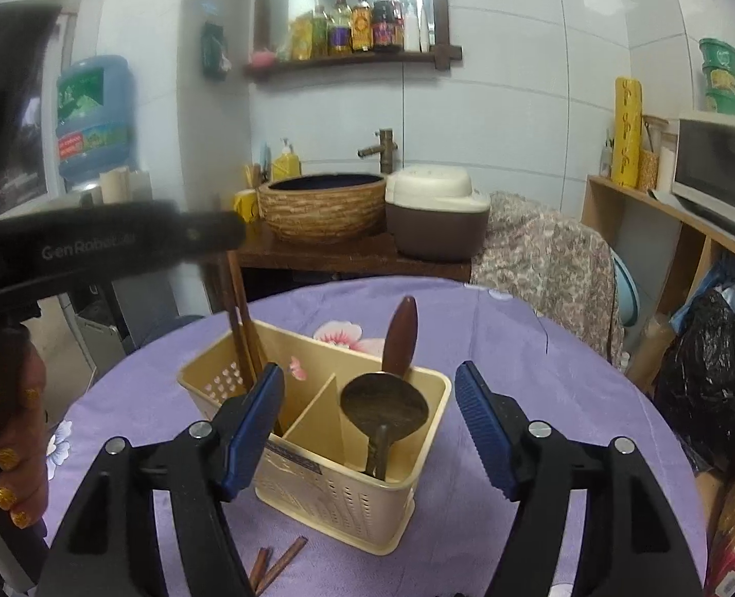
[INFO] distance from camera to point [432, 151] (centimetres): 97.9
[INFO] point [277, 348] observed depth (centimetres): 20.5
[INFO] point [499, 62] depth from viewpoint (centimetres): 76.9
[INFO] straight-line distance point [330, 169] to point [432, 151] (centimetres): 36.8
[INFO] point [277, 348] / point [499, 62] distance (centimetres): 111.3
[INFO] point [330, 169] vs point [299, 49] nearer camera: point [299, 49]
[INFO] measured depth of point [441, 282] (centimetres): 52.5
